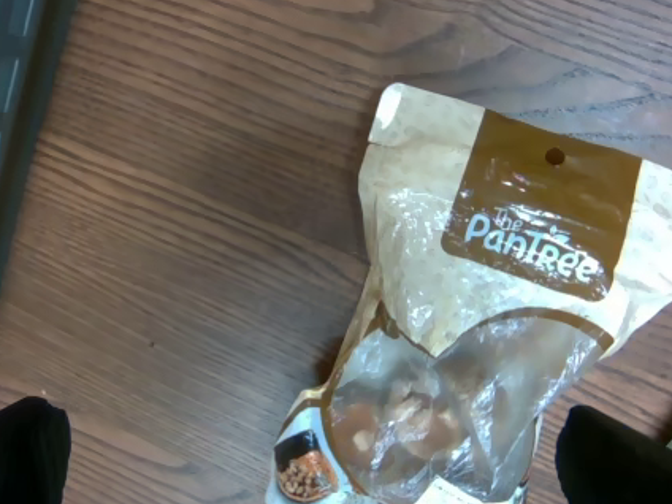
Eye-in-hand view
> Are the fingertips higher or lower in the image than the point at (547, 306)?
Lower.
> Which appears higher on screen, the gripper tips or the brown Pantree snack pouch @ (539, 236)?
The brown Pantree snack pouch @ (539, 236).
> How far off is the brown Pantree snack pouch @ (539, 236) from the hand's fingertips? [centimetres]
15.6cm.
